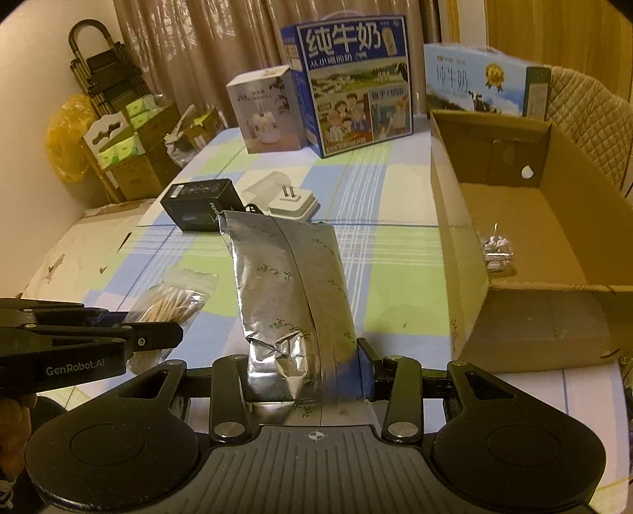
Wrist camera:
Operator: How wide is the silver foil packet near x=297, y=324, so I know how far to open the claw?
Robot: 0.048 meters.
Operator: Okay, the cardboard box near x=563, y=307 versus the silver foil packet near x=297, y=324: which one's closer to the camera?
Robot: The silver foil packet.
